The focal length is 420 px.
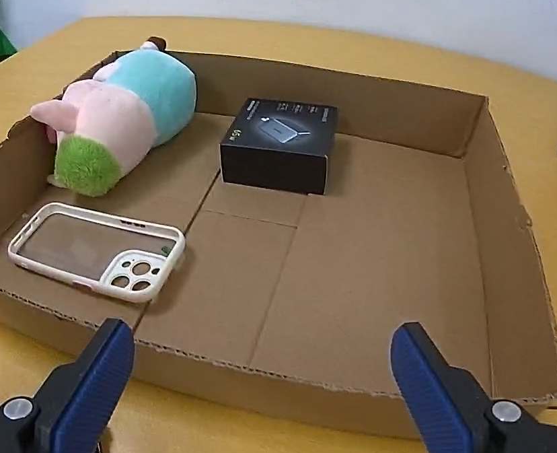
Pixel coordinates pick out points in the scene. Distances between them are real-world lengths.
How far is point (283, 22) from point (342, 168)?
0.656 m

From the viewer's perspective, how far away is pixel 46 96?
60.7cm

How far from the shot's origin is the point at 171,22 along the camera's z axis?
0.894 meters

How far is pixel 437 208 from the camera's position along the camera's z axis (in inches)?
15.36

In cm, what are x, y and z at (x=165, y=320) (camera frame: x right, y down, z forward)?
(-8.0, 6.7, 28.4)

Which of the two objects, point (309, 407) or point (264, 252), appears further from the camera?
point (264, 252)

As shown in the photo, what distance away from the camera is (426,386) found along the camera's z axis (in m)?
0.093

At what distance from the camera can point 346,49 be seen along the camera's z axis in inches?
31.99

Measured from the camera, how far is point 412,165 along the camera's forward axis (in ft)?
1.443

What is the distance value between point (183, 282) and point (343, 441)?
16.4 cm

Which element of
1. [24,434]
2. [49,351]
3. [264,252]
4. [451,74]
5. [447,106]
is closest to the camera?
[24,434]

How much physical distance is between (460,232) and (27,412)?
0.376 metres

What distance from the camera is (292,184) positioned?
0.385 meters

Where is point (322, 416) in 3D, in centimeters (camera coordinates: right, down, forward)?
(2.5, 10.6, 21.5)

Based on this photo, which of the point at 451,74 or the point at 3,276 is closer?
the point at 3,276

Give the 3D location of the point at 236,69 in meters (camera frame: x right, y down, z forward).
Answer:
(-0.047, -0.176, 0.444)

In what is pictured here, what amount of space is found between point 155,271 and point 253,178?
0.441 feet

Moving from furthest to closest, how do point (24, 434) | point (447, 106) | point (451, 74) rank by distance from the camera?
point (451, 74), point (447, 106), point (24, 434)

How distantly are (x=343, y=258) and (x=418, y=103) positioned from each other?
21.2 cm

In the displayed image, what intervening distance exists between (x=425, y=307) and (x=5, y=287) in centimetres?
33.6

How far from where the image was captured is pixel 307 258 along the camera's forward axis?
334 millimetres

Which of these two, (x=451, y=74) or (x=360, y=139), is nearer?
(x=360, y=139)

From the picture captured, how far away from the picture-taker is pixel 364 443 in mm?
231
